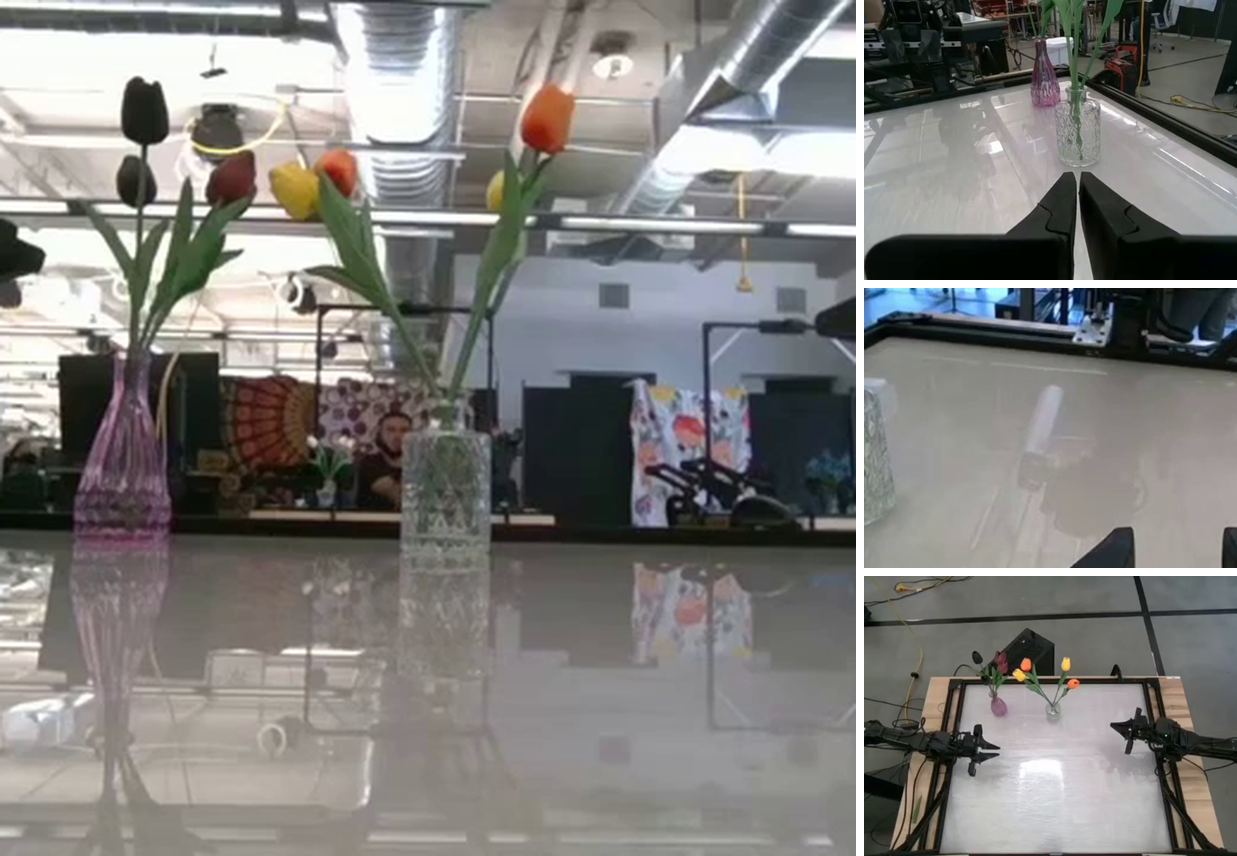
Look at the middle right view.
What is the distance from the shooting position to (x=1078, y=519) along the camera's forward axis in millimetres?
368

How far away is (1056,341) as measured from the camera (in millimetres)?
759

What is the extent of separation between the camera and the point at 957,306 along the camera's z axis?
4.253m

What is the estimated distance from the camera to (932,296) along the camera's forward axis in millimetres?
4595

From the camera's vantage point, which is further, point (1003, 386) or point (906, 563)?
point (1003, 386)

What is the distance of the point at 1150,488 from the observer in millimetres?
409

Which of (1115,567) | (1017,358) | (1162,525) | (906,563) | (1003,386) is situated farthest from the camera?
(1017,358)

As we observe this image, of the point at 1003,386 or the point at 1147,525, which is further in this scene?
the point at 1003,386

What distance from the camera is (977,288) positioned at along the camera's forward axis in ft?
15.822

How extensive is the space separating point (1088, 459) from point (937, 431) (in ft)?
0.519

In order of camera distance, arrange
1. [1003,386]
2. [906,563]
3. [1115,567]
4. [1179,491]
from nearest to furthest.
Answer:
[1115,567], [906,563], [1179,491], [1003,386]

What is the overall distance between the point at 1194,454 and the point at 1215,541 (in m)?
0.144

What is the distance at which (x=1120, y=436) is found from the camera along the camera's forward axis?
19.75 inches

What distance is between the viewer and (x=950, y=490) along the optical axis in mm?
403

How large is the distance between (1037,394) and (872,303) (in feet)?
13.365

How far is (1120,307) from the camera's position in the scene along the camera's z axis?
27.79 inches

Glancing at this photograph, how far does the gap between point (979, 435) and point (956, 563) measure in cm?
19.2

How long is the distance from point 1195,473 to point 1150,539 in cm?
12.0

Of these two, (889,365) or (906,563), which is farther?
(889,365)

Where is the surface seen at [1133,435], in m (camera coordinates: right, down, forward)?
(0.091, 0.008, 0.506)

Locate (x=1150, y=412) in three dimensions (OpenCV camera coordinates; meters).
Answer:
(0.123, -0.020, 0.567)

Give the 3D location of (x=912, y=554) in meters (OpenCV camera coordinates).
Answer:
(-0.091, 0.086, 0.331)

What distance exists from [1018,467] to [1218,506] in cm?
18.3
